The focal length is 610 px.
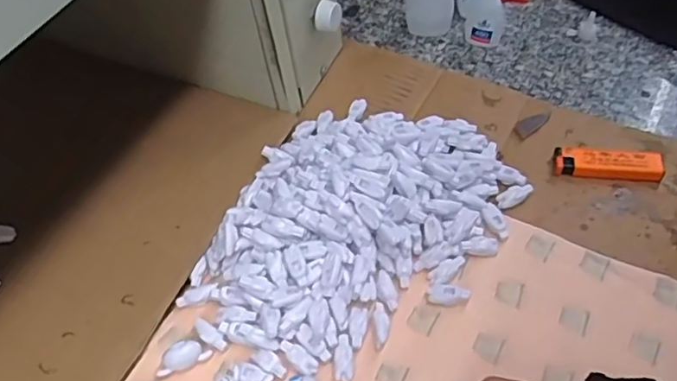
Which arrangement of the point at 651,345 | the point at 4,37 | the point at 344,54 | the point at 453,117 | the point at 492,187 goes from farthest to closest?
1. the point at 344,54
2. the point at 453,117
3. the point at 492,187
4. the point at 651,345
5. the point at 4,37

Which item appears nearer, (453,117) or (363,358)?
(363,358)

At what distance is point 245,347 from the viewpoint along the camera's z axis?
1.325ft

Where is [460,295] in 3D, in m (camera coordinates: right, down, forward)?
(0.081, 0.069, 0.405)

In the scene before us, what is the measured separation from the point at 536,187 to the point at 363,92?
170mm

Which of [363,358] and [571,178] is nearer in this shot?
[363,358]

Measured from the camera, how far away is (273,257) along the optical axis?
423 mm

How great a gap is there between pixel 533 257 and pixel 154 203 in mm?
282

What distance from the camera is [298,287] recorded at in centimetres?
41.0

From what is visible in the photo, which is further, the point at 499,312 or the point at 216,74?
the point at 216,74

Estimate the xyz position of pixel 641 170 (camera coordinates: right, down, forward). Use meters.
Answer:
(0.227, -0.015, 0.448)

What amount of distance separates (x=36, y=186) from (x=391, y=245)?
0.938ft

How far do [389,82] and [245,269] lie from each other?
22.2 cm

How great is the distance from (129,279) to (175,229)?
4.7 cm

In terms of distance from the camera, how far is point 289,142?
0.496 m

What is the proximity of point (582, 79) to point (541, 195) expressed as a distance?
0.470ft

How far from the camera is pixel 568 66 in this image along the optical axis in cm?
53.9

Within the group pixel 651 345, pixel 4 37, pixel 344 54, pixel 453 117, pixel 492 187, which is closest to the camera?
pixel 4 37

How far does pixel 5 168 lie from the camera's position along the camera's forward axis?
1.630 feet

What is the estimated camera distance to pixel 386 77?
545 millimetres

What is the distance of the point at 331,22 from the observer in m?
0.479

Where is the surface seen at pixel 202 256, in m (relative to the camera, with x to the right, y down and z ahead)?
(-0.094, 0.046, 0.437)

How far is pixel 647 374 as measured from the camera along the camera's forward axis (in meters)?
0.373
